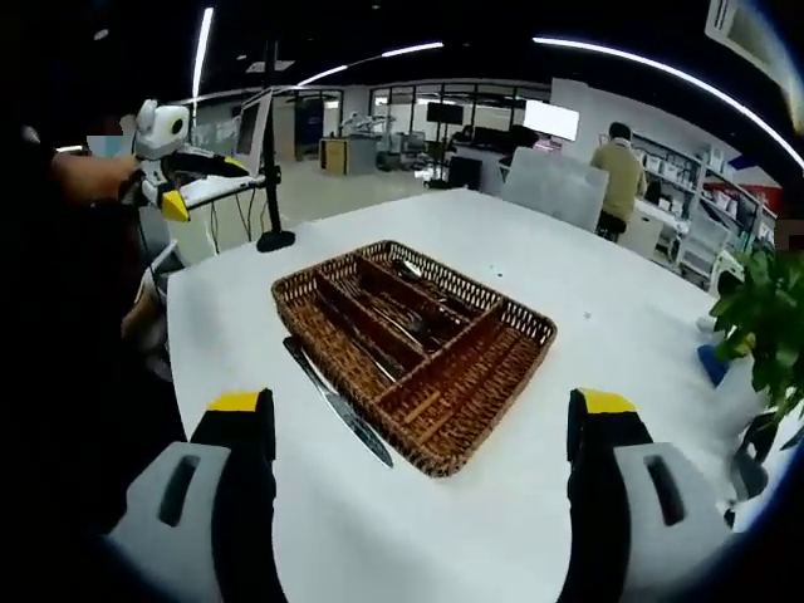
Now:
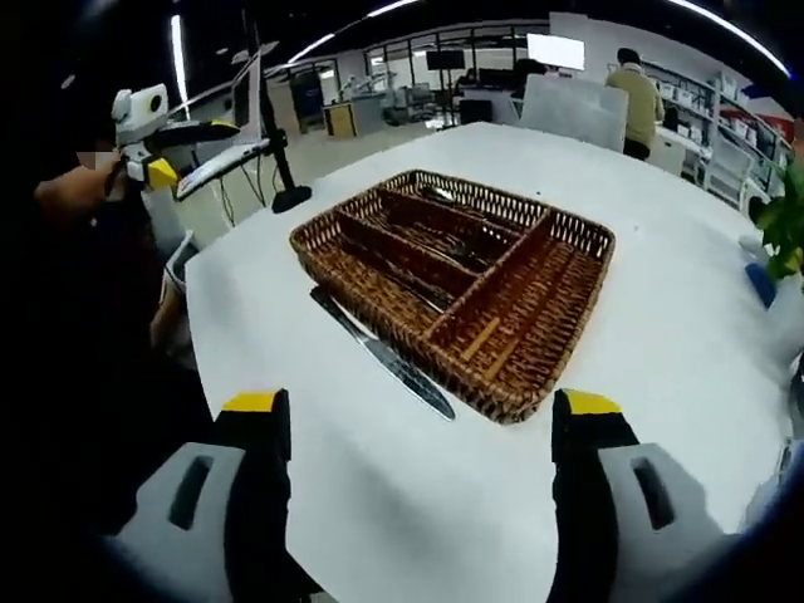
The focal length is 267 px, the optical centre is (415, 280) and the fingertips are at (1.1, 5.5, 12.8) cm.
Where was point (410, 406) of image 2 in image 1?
[358, 451]
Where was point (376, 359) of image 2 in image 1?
[333, 410]
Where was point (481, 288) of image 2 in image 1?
[427, 367]
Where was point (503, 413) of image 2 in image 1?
[430, 468]
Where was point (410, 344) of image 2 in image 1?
[362, 405]
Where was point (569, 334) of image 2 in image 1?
[496, 412]
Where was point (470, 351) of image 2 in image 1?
[411, 416]
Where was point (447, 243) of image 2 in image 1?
[407, 317]
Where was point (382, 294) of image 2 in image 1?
[345, 355]
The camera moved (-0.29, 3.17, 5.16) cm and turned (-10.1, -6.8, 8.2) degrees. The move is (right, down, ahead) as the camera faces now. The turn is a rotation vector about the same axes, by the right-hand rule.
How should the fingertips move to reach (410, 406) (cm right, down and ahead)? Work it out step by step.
Same point in image 1: (358, 451)
Lens distortion: too large to triangulate
Depth by eye: about 20.0 cm
Right of the camera: about -0.3 cm
Down from the camera: about 10.3 cm
Offset = (right, down, depth) - fingertips = (-0.3, 10.3, 20.0) - (1.1, 5.5, 12.8) = (-1.4, 4.8, 7.2) cm
Between the fingers? no
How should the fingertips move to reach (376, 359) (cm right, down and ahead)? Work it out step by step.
Same point in image 1: (333, 410)
Lens distortion: too large to triangulate
Depth by eye: about 23.7 cm
Right of the camera: about -3.6 cm
Down from the camera: about 7.4 cm
Offset = (right, down, depth) - fingertips = (-3.6, 7.4, 23.7) - (1.1, 5.5, 12.8) = (-4.7, 1.9, 10.9) cm
Between the fingers? no
